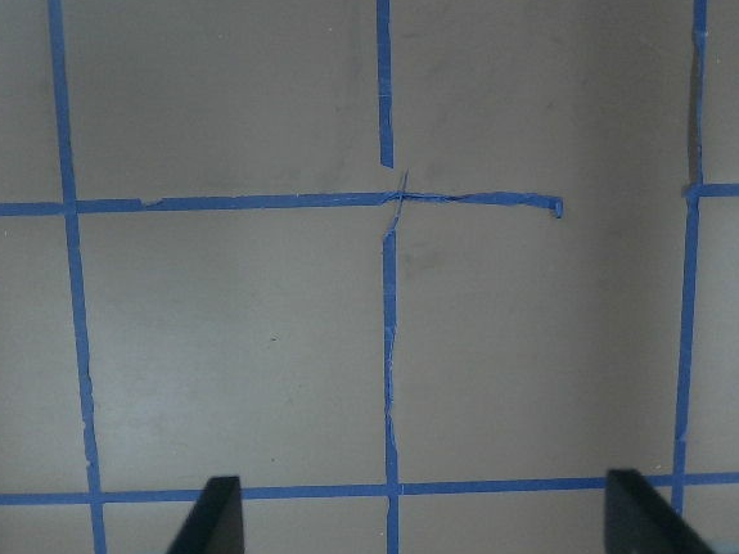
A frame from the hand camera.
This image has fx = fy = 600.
1. Is the camera more than 70 cm away from point (578, 53)? (yes/no)
No
2. How far from point (282, 102) is point (611, 429)? (Unit: cm) Roughly is fine. Digits only.
37
3. Camera-to-point (611, 429) range? (Unit: cm) Roughly is fine. Digits only.
49
4. Given 70 cm, is point (282, 102) nearer the camera than that? (yes/no)
Yes
5. Quick one: depth of point (469, 234)? (Unit: cm) Roughly is fine. Digits only.
47
6. Determine whether point (734, 400) is positioned at a distance of less than 80 cm from the camera. (yes/no)
Yes
